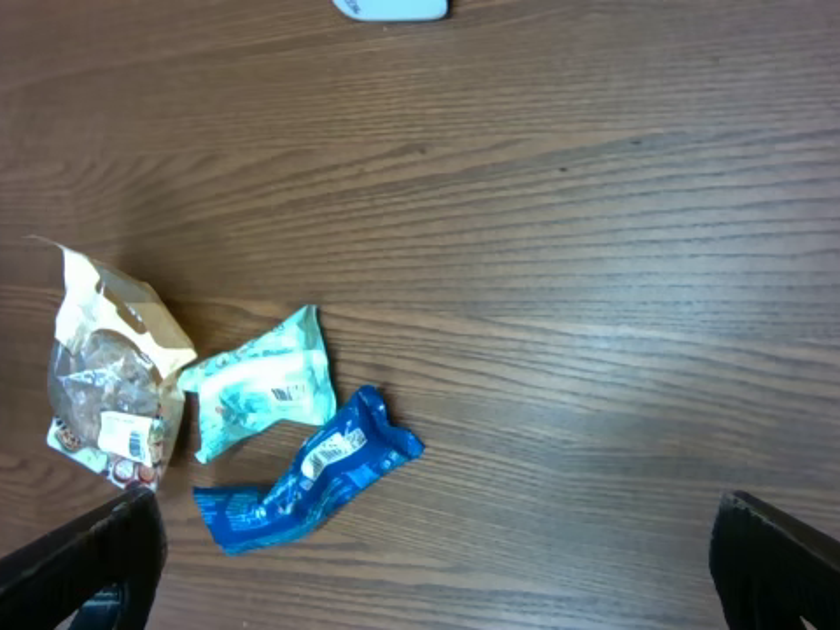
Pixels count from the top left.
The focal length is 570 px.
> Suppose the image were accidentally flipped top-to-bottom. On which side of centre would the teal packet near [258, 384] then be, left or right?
Left.
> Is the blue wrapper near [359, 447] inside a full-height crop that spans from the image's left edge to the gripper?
Yes.
